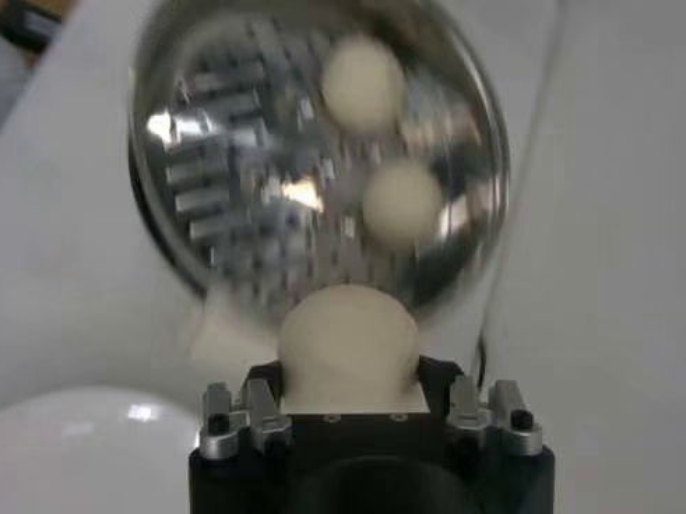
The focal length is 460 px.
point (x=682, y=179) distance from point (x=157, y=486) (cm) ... 61
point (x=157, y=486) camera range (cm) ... 44
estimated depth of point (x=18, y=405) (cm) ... 39
